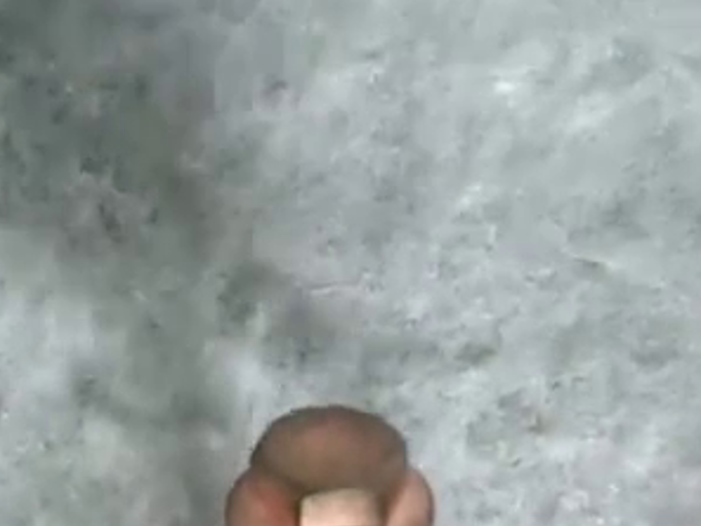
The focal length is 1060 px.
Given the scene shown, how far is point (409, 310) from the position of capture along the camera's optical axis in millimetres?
173

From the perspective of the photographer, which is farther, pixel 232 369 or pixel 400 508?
pixel 232 369

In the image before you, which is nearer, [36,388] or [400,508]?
[400,508]

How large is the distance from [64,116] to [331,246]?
47 millimetres

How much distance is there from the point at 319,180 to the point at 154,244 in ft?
0.094

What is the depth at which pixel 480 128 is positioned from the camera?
0.564 feet

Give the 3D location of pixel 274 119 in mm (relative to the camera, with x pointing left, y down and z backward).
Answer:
(12, -23, -172)

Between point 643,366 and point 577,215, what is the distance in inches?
1.07

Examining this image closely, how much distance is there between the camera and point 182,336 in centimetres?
17.4

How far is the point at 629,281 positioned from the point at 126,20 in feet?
0.295

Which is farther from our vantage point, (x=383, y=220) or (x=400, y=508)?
(x=383, y=220)

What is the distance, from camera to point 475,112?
0.563 feet

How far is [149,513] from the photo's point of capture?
17.6 centimetres

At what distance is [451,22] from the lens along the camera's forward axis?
6.74 inches

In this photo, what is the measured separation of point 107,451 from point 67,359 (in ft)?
0.054

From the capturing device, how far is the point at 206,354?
0.572 ft

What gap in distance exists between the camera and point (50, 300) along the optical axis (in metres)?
0.174

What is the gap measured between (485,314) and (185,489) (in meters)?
0.058

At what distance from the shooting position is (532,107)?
0.563ft

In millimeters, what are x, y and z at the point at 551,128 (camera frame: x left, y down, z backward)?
(-32, -21, -172)

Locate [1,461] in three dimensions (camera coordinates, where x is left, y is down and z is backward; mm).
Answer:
(58, 33, -176)
